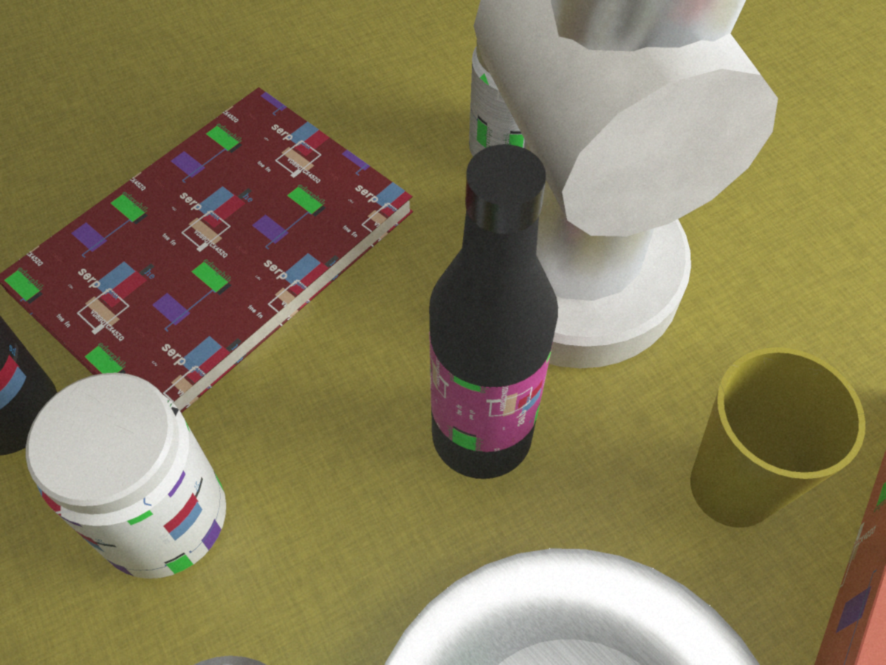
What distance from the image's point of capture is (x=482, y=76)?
570mm

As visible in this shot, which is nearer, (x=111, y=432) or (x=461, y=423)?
(x=111, y=432)

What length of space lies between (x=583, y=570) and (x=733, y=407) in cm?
11.9

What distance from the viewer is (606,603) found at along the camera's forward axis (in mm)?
475

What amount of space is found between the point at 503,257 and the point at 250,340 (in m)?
0.248

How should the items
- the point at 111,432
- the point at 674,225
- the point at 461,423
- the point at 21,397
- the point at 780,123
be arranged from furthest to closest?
the point at 780,123 → the point at 674,225 → the point at 21,397 → the point at 461,423 → the point at 111,432

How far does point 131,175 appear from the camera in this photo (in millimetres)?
638

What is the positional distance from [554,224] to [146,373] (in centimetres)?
25.6

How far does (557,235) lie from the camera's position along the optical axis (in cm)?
49.8

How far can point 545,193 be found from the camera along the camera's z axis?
47.8 cm

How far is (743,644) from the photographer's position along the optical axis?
1.509 ft

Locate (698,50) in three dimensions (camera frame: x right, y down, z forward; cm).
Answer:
(10.7, -11.8, 37.8)

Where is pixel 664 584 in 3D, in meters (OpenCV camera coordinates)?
(0.117, 0.133, 0.476)

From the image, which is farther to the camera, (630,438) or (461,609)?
(630,438)

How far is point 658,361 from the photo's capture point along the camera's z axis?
0.561 metres

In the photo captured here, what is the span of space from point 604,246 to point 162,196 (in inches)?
11.86

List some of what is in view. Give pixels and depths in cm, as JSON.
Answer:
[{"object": "cup", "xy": [779, 429], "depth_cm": 49.5}, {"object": "book", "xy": [207, 249], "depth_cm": 58.4}]

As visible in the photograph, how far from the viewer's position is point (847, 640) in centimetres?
43.4
